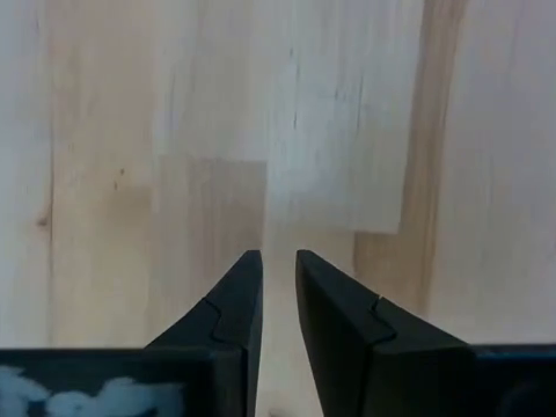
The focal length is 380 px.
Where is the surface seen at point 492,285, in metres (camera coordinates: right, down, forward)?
(0.065, 0.023, 0.119)

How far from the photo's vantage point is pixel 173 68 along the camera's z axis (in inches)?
5.10

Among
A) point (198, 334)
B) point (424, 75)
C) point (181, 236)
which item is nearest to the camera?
point (198, 334)

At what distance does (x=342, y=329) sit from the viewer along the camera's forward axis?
0.229 feet

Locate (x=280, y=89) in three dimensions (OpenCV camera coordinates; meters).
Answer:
(0.001, -0.039, 0.123)

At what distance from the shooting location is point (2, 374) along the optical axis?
33 millimetres

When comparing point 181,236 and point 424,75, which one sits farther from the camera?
point 181,236

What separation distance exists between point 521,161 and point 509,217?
0.64 inches

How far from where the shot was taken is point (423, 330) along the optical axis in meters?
0.065

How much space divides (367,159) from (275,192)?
0.032 meters

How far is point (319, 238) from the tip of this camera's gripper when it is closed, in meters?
0.022

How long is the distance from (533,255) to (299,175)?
7.3cm

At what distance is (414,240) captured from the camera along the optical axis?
0.398ft

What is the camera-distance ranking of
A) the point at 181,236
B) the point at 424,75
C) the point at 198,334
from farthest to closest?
the point at 181,236
the point at 424,75
the point at 198,334

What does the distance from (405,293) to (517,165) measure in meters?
0.050

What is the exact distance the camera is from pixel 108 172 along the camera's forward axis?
13.9 centimetres

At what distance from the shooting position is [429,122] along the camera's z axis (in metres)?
0.116

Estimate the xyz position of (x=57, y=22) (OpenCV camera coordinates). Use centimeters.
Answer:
(-8.3, -7.0, 13.6)

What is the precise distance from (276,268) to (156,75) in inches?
3.14

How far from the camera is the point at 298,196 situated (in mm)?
127

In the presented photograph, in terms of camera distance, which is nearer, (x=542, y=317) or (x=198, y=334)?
(x=198, y=334)

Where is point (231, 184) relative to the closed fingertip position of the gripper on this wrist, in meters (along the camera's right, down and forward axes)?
(-0.019, -0.027, 0.021)

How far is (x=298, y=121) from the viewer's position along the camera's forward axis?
4.87 inches

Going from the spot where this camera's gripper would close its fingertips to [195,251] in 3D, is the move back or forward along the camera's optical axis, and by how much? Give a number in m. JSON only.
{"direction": "forward", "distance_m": 0.027}

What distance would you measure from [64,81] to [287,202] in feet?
0.319

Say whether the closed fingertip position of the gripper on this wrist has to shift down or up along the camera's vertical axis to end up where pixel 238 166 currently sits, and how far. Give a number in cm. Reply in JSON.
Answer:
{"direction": "up", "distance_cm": 3.3}
